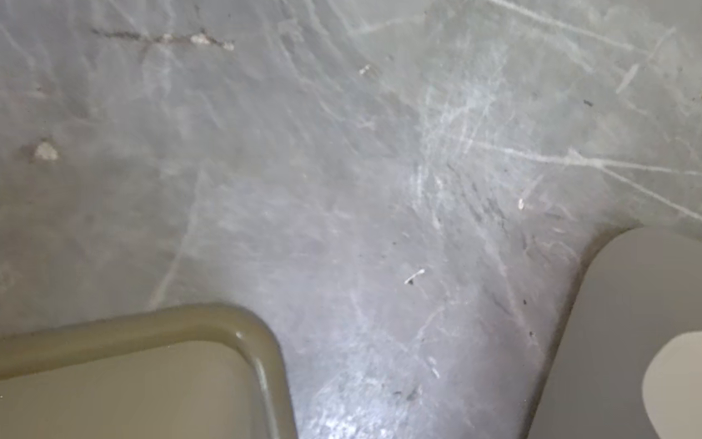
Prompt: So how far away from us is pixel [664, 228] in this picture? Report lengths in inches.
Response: Roughly 7.1 inches

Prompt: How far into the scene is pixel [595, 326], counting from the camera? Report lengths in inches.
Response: Roughly 6.2 inches

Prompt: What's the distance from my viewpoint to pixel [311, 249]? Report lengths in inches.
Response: Roughly 6.7 inches

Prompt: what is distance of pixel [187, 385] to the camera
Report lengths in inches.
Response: Roughly 6.6 inches

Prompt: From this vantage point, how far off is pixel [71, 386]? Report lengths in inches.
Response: Roughly 6.5 inches

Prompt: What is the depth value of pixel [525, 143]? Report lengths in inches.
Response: Roughly 6.7 inches

